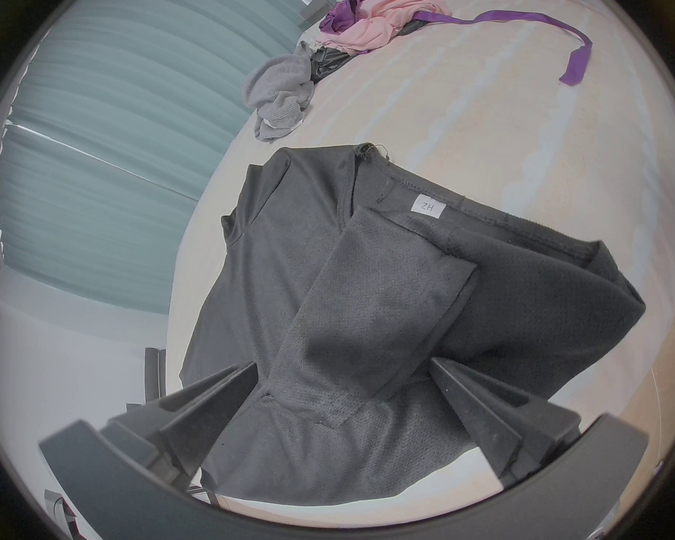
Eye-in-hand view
**Question:** Next: the spot at (306, 142) or the spot at (496, 308), which is closer to the camera?
**Answer:** the spot at (496, 308)

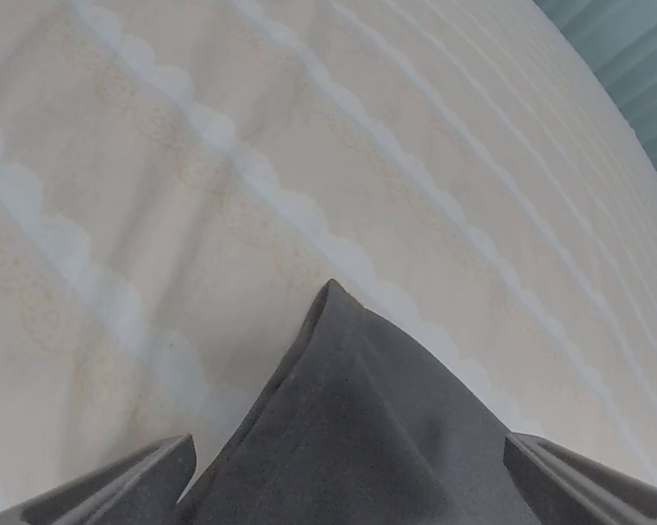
**Question:** Next: the spot at (470, 96) or the spot at (246, 409), which is closer to the camera?
**Answer:** the spot at (246, 409)

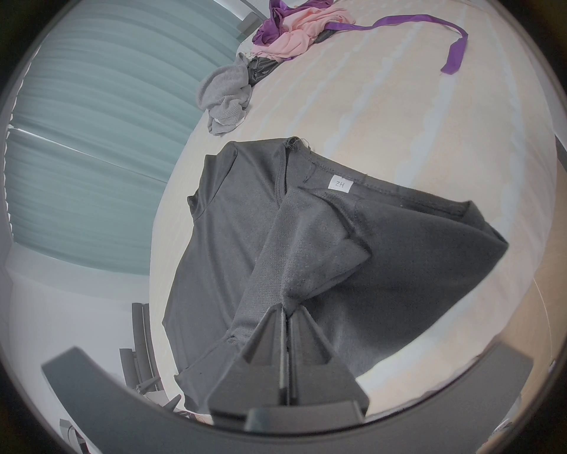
**Question:** Next: the spot at (354, 192) or the spot at (178, 193), which is closer to the camera?
**Answer:** the spot at (354, 192)

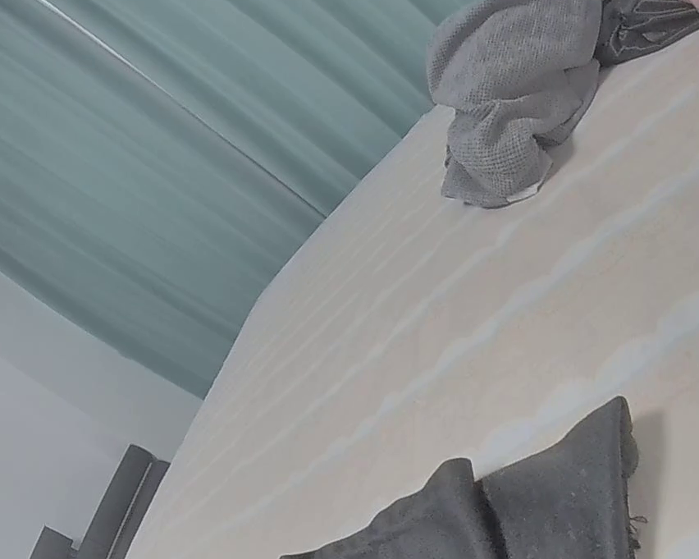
**Question:** Next: the spot at (173, 428) or the spot at (272, 25), which is closer to the camera?
**Answer:** the spot at (272, 25)

